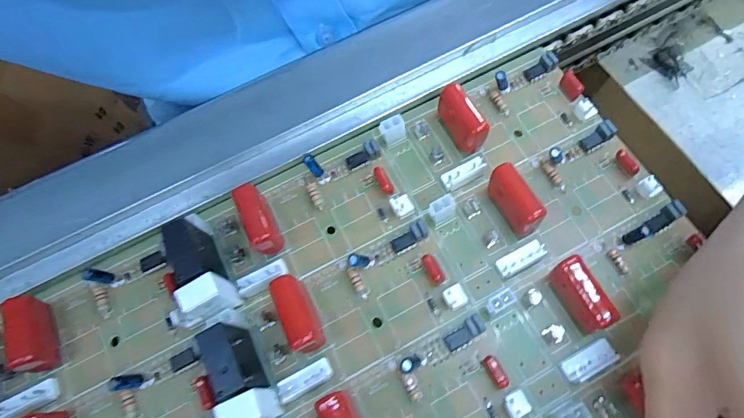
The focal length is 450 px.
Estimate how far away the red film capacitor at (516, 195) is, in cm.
18.5
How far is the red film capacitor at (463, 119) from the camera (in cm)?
19.8
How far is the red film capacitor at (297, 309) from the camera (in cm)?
17.1
